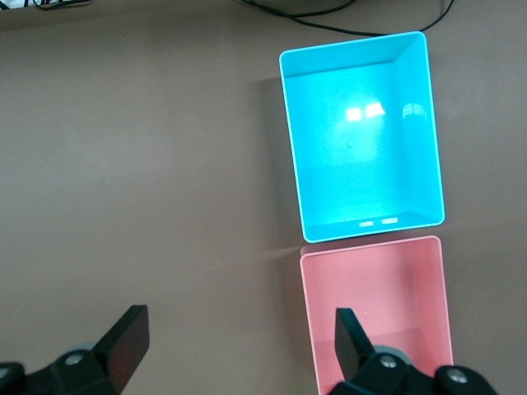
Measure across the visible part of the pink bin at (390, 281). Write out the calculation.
True span ≈ 25.5 cm
Edges: (309, 324), (446, 305)
Apparent span = √((446 − 309)² + (324 − 305)²) = 138 px
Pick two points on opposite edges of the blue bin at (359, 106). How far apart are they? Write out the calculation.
True span ≈ 25.4 cm
Edges: (292, 147), (434, 127)
Apparent span = √((434 − 292)² + (147 − 127)²) = 143 px
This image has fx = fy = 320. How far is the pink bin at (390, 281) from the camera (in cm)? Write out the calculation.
Depth = focal length × true span / apparent span = 320 × 25.5 / 138 = 59.1 cm
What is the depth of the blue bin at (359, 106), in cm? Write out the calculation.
Depth = focal length × true span / apparent span = 320 × 25.4 / 143 = 56.8 cm
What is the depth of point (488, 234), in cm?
63.2
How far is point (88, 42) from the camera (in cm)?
62.1
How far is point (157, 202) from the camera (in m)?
0.637
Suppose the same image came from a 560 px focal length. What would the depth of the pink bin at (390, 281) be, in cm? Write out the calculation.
Depth = focal length × true span / apparent span = 560 × 25.5 / 138 = 103.5 cm
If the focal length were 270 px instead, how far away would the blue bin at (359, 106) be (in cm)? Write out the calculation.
Depth = focal length × true span / apparent span = 270 × 25.4 / 143 = 48.0 cm
